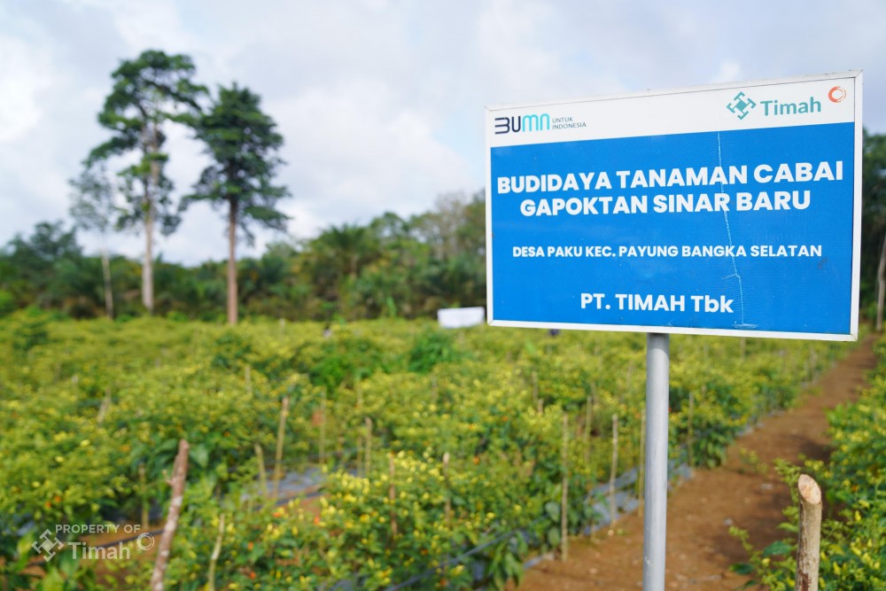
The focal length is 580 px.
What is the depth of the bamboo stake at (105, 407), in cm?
525.0
